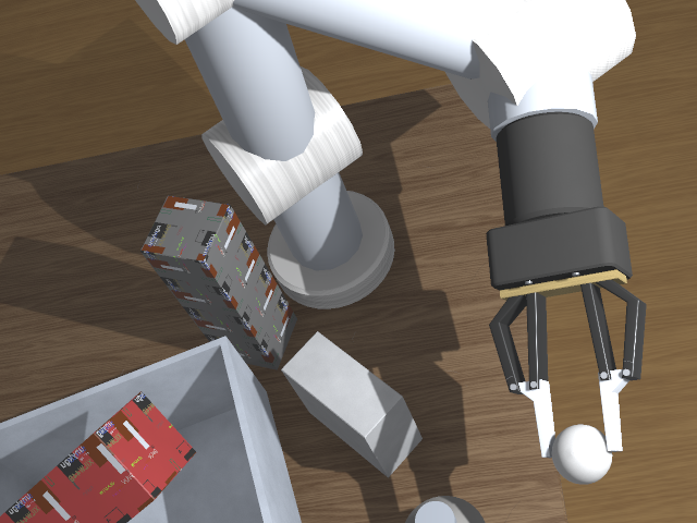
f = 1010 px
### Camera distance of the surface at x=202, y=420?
Roughly 100.6 centimeters.

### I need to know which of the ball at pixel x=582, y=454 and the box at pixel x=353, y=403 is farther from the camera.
The box.

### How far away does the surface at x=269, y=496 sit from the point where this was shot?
Roughly 83.5 centimeters.

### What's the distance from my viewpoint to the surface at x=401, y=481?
Roughly 92.6 centimeters.

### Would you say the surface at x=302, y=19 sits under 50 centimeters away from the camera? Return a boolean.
False

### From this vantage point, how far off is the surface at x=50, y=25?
Roughly 265.7 centimeters.

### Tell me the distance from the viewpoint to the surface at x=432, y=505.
Roughly 75.9 centimeters.

